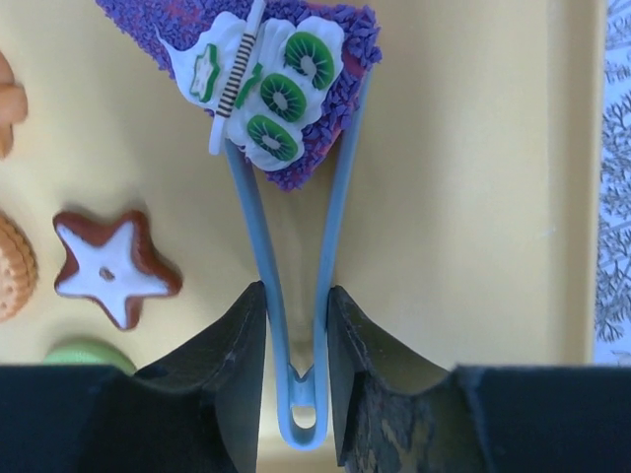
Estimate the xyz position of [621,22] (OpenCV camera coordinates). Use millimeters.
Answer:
(85, -59, 121)

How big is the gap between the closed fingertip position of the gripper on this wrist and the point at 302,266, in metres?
0.010

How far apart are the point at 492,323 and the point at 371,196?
0.064m

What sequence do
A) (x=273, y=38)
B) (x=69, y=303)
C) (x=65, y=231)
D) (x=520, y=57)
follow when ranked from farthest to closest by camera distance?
(x=69, y=303) > (x=65, y=231) > (x=520, y=57) > (x=273, y=38)

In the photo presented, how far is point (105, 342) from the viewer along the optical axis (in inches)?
6.85

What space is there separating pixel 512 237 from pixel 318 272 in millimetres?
65

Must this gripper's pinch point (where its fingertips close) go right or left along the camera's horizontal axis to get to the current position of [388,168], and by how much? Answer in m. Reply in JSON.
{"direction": "right", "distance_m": 0.030}

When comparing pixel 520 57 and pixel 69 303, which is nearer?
pixel 520 57

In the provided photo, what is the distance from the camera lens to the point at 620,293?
14.8 cm

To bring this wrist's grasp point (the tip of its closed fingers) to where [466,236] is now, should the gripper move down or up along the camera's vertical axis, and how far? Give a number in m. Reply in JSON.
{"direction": "up", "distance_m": 0.020}

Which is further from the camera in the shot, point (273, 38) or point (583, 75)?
point (583, 75)

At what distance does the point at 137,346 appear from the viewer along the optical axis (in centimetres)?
17.3

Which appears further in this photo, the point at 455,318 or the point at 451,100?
the point at 455,318

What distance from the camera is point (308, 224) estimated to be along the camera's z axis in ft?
0.482

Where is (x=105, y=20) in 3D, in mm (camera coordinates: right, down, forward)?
(-65, -67, 129)

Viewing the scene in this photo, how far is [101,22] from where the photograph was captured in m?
0.129

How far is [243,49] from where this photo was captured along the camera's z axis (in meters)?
0.096

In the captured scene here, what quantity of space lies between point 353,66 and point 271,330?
0.308ft

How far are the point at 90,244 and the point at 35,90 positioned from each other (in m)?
0.055

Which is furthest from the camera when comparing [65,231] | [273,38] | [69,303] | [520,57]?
[69,303]

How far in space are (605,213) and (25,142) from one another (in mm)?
198

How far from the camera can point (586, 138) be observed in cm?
12.8

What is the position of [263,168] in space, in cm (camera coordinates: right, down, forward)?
(-1.3, -1.8, 11.0)

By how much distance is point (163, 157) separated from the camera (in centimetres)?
14.3

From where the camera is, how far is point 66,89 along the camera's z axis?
0.452 feet

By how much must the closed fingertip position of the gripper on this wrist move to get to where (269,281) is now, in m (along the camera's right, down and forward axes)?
(-0.010, -0.004, -0.001)
